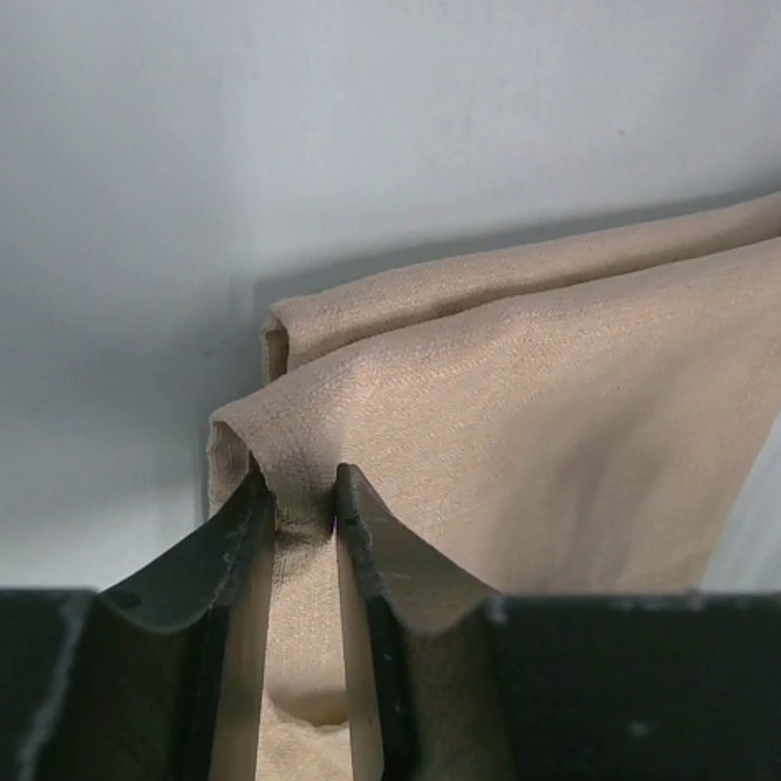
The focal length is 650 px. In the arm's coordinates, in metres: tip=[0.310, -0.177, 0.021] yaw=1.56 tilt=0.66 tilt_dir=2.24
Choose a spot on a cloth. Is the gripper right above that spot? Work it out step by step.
Cloth: at (557, 407)
Spot straight below the gripper: (302, 480)
Error right in the image ≈ 0.100 m
Error up in the image ≈ -0.014 m, after correcting for the viewing angle (in raw pixels, the point is above the landing spot)
Image right, in the arm's axes = (cos(yaw), sin(yaw)) = (cos(1.56), sin(1.56)) = (0.011, 1.000)
Image up, in the arm's axes = (-sin(yaw), cos(yaw)) = (-1.000, 0.011)
Move = error right × image right + error up × image up = 0.100 × (0.011, 1.000) + (-0.014) × (-1.000, 0.011) = (0.015, 0.100) m
Goal = tip + move = (0.310, -0.177) + (0.015, 0.100) = (0.325, -0.077) m
Distance to move = √(0.015² + 0.100²) = 0.101 m
Lined up (within 0.02 m)? 0.101 ≥ 0.02, so no
